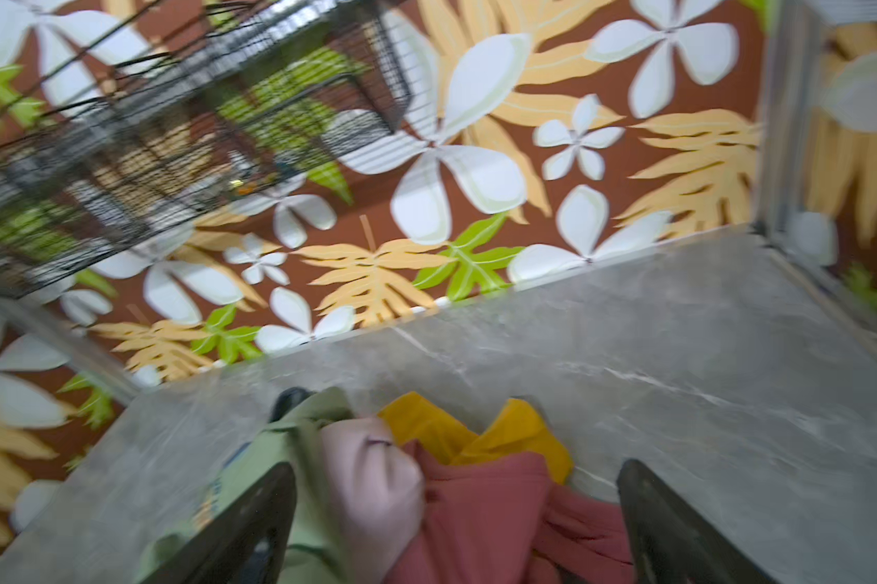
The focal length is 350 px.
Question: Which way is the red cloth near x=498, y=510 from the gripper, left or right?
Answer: Right

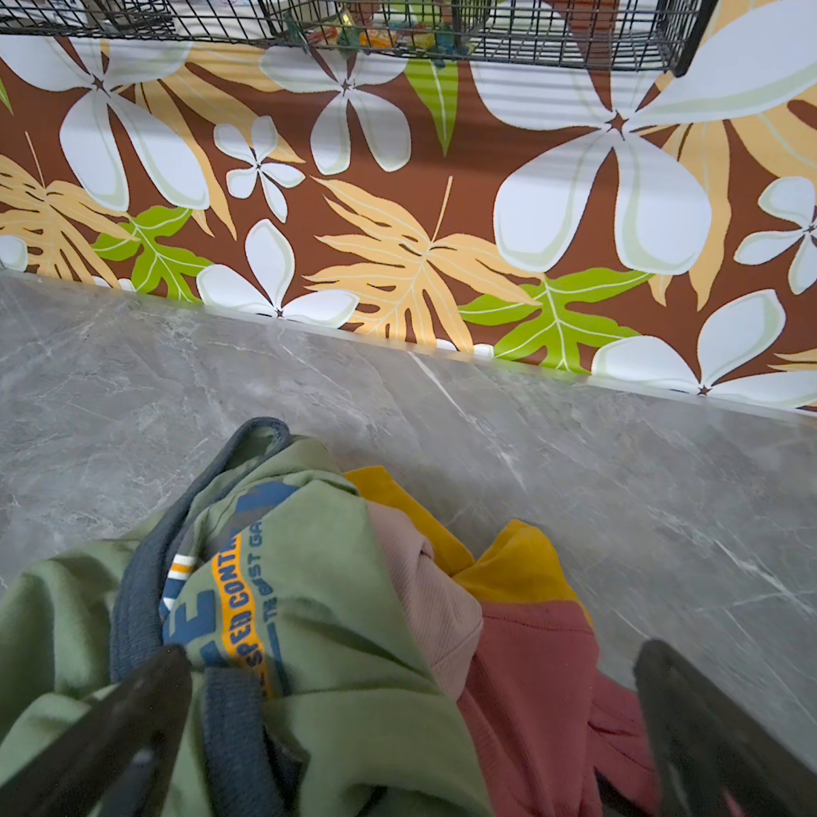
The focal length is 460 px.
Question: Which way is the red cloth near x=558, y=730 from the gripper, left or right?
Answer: Right

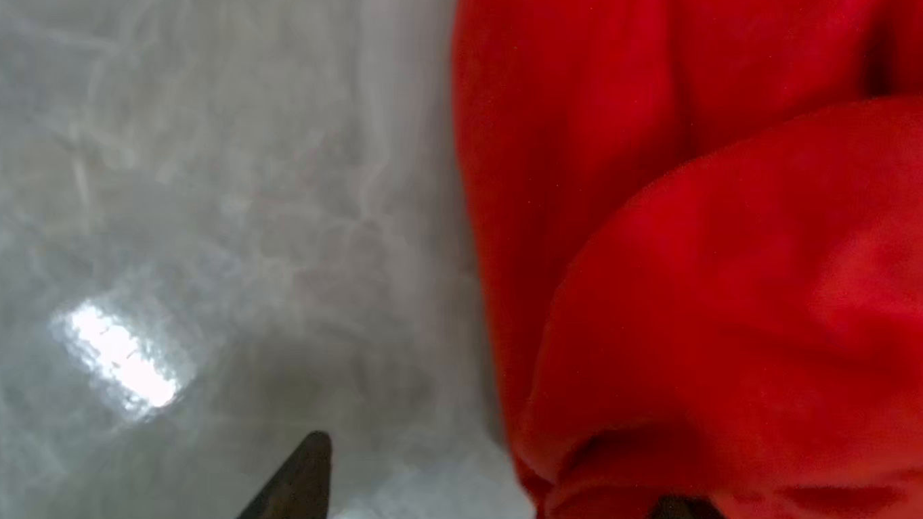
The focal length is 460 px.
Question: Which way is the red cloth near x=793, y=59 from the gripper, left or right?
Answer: Right

